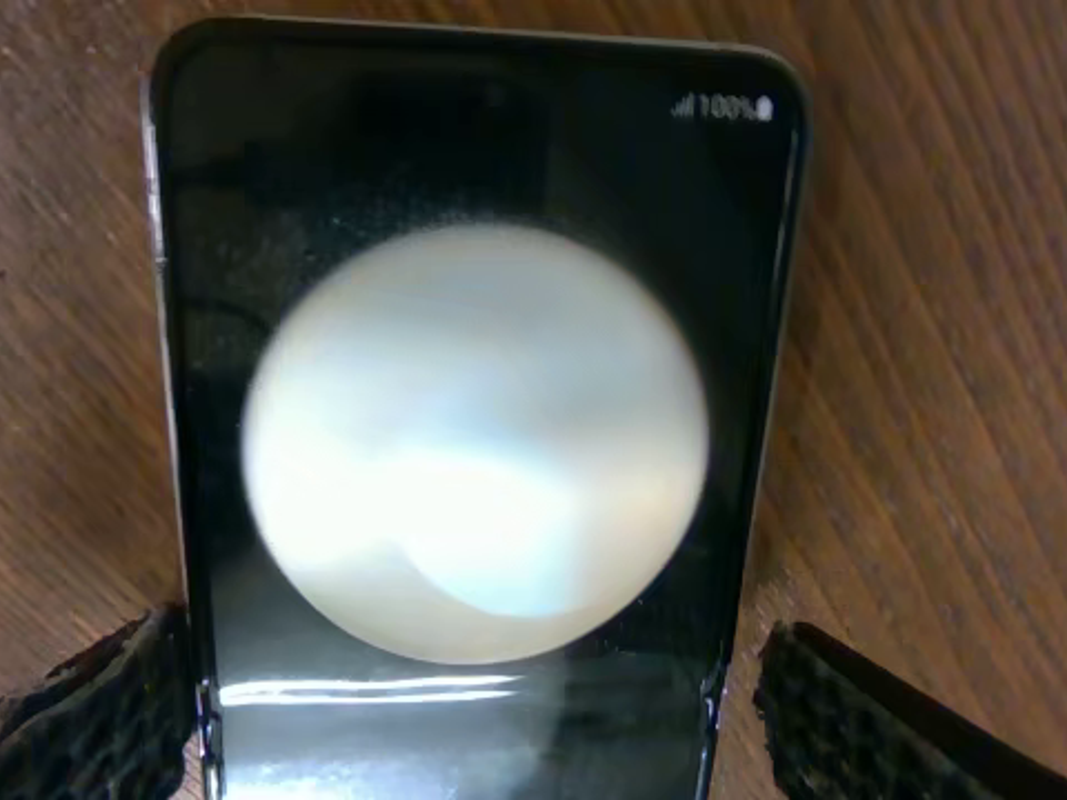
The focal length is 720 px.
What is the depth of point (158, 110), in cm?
8.0
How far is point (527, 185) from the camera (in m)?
0.083
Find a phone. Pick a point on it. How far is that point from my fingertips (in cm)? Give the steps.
Where the fingertips would meet: pixel (487, 656), depth ≈ 9.5 cm
Phone: pixel (352, 136), depth ≈ 8.0 cm
Forward = object depth - fingertip depth = 8.0 - 9.5 = -1.5 cm
Right of the fingertips ≈ -1.5 cm
Down from the fingertips ≈ -6.3 cm
Total distance = √(forward² + right² + down²) = √((-1.5)² + (-1.5)² + (-6.3)²) = 6.6 cm
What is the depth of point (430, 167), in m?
0.081
